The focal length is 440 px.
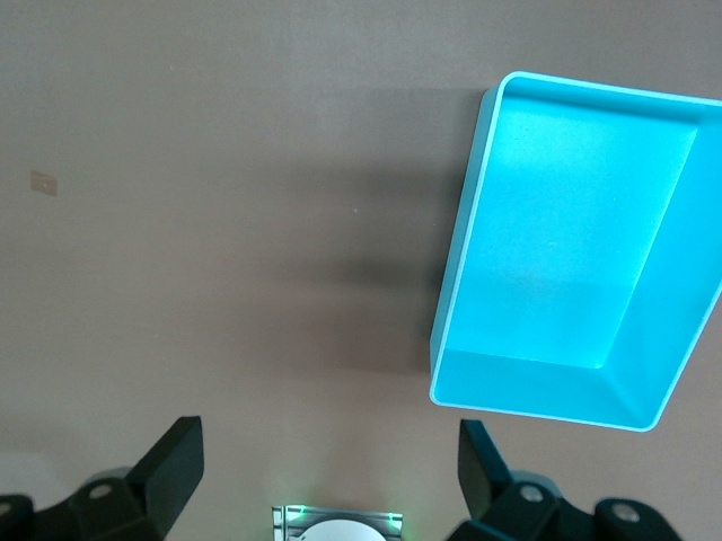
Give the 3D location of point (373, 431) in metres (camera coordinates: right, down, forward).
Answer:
(0.014, 0.217, 0.595)

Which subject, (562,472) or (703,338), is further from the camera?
(562,472)

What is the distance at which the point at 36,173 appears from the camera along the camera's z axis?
0.48m

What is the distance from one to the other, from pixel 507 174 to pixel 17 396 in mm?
704

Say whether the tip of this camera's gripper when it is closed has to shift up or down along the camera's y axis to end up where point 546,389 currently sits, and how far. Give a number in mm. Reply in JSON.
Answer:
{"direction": "down", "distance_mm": 73}

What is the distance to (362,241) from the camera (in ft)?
1.63

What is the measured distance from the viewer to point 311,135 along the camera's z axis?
0.46m

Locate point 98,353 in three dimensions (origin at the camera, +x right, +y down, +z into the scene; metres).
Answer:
(-0.348, 0.107, 0.569)

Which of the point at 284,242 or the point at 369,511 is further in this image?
the point at 369,511

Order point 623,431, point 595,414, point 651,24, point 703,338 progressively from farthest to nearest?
point 623,431
point 703,338
point 595,414
point 651,24

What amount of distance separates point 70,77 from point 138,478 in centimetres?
48.5

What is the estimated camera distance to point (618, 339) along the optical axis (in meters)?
0.52

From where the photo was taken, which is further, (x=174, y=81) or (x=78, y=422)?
(x=78, y=422)

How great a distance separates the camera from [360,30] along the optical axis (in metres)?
0.42

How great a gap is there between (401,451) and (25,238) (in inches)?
21.53

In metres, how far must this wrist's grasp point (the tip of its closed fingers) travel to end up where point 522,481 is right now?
0.07

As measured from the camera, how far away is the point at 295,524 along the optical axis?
669 millimetres

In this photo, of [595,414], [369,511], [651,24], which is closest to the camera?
[651,24]

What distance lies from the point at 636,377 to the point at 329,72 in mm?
462

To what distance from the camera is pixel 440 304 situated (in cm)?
49.2

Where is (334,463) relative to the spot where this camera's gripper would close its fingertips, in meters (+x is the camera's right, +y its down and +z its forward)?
(-0.031, 0.213, 0.456)

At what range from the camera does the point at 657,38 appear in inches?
16.16

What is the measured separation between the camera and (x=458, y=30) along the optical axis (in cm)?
41.6

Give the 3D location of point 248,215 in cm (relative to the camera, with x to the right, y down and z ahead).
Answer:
(-12.9, -6.4, 49.2)

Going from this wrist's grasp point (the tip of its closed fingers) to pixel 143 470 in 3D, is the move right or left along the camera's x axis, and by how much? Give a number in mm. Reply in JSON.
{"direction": "left", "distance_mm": 48}

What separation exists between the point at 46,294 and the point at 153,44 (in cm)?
33.5

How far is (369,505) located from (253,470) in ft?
0.59
